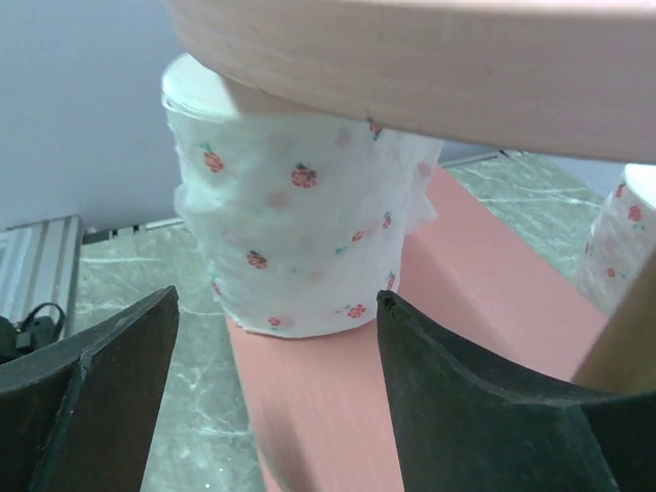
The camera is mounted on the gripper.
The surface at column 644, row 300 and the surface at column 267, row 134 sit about 4 inches from each other.
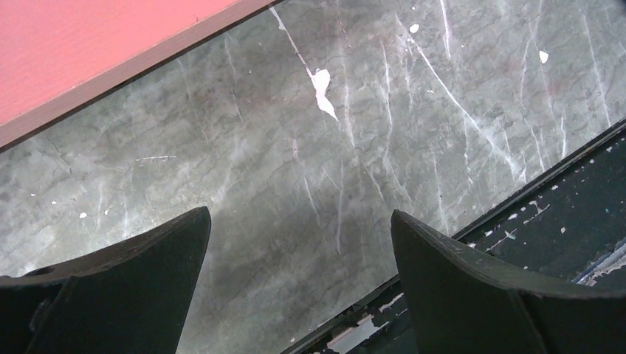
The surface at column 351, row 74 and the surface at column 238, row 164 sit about 4 inches from each other.
